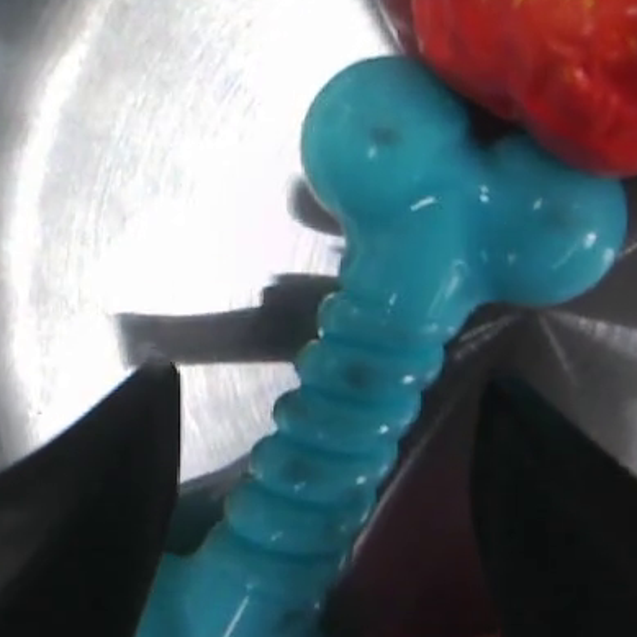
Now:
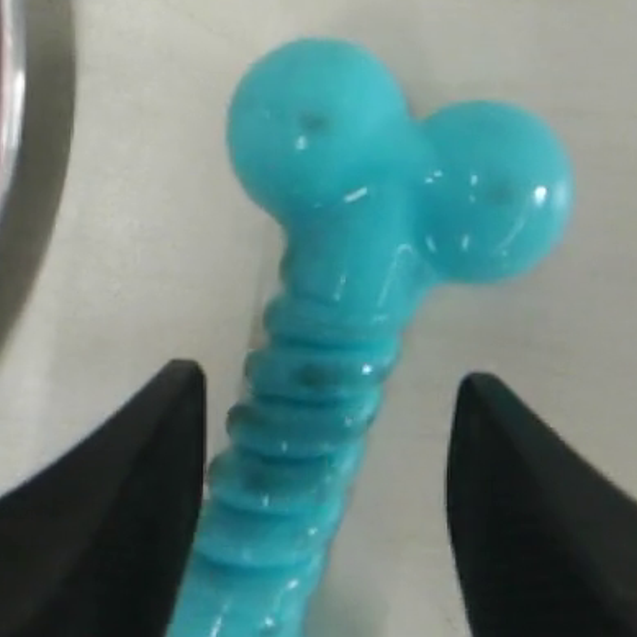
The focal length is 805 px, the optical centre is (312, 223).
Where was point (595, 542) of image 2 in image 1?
on the gripper
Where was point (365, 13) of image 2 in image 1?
out of view
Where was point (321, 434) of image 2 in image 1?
moved
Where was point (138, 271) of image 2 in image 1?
out of view
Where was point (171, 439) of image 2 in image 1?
on the gripper
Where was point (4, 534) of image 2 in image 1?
on the gripper
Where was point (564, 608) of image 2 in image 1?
on the gripper
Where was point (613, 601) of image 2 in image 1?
on the gripper
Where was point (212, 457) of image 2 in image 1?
on the gripper
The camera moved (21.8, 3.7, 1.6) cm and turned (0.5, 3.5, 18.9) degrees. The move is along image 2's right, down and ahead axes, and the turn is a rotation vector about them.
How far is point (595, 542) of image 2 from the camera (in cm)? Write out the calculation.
Match in image 1: it moves with the camera, so can't triangulate
Depth ≈ 7.3 cm
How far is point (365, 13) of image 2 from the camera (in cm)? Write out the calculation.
Match in image 1: out of view, so can't triangulate
Depth ≈ 15.9 cm
